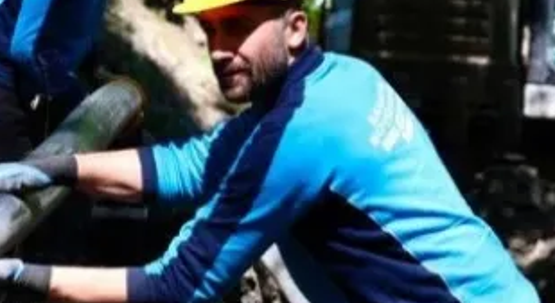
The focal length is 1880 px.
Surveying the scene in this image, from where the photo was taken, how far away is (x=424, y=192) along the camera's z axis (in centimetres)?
437

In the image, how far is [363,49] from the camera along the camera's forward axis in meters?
16.7

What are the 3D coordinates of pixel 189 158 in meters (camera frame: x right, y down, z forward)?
(-0.21, 0.02, 4.59)

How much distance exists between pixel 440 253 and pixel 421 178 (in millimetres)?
181

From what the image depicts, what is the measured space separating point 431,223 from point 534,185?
43.4 ft

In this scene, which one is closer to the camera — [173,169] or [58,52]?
[173,169]

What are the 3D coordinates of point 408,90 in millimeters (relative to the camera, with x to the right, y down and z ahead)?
(1177, -548, 16925)

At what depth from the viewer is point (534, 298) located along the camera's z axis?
180 inches

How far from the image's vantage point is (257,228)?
4261 mm

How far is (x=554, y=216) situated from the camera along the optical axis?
1686cm

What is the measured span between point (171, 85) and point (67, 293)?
12.0 meters

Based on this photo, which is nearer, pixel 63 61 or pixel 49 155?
pixel 49 155

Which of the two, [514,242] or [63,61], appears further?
[514,242]

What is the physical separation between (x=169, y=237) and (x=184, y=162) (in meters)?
3.47

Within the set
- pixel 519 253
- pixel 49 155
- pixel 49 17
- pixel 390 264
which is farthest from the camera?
pixel 519 253

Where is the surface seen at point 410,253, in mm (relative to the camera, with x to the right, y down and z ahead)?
(307, 236, 4352)

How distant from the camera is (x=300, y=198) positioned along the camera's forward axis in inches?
168

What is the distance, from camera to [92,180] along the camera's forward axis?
15.4 ft

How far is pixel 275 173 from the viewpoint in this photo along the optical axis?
422 centimetres

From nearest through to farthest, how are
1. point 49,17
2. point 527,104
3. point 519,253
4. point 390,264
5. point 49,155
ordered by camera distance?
point 390,264
point 49,155
point 49,17
point 519,253
point 527,104

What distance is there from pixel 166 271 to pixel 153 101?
10.3m

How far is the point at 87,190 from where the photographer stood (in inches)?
186

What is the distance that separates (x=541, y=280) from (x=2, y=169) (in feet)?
30.4
